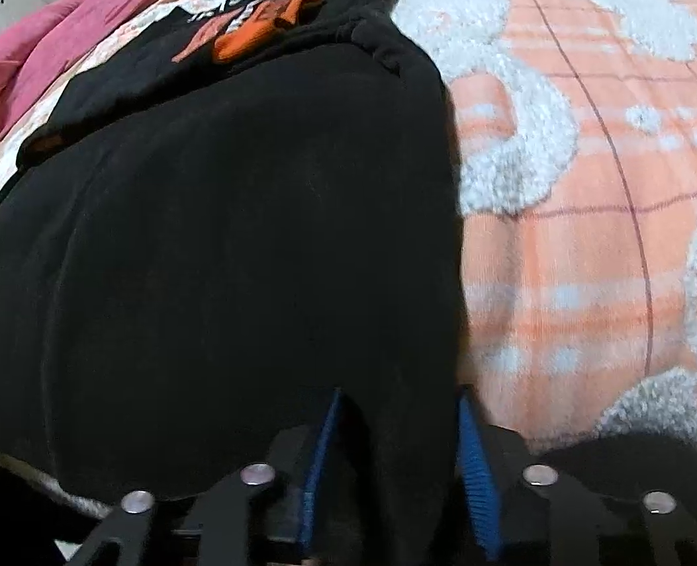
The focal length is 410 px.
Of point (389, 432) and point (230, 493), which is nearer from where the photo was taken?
point (230, 493)

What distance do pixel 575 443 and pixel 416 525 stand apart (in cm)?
5.4

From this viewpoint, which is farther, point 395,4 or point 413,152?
point 395,4

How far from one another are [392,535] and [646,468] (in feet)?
0.25

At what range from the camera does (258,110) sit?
17.0cm

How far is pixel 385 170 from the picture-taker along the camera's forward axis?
134 millimetres

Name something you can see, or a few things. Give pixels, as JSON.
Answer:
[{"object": "pink quilt", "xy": [5, 82]}]

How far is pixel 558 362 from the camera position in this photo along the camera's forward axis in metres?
0.11

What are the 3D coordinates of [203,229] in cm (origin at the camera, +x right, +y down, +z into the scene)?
(-5.6, -2.1, 14.7)

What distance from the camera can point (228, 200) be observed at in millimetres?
150

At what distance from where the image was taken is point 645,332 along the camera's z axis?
100 millimetres

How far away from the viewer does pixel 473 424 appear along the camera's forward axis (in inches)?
3.63

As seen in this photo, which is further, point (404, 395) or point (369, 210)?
point (369, 210)

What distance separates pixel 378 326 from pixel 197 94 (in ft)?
0.63

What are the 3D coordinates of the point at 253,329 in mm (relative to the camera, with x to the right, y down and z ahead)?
(-31, 15, 127)

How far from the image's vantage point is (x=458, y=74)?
0.534 feet

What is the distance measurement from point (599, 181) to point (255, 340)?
12.9cm

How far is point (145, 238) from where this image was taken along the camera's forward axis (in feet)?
0.51
